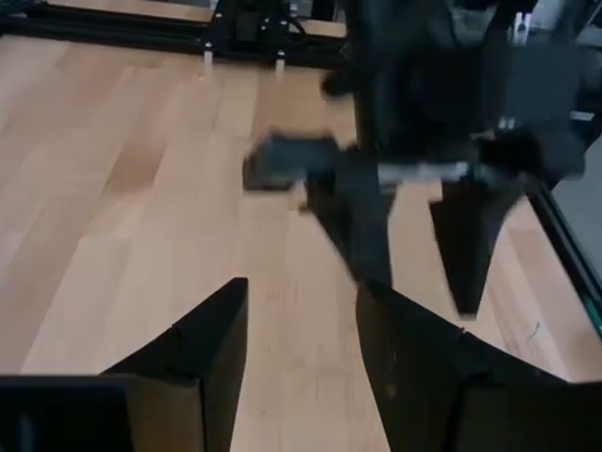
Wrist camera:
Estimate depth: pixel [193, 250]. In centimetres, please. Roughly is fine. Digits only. 37
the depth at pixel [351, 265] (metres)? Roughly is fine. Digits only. 0.21
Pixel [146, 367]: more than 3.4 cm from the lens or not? Yes.
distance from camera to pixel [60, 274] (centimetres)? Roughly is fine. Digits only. 33
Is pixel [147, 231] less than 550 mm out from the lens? Yes.
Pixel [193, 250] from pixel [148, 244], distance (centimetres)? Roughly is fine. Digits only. 4
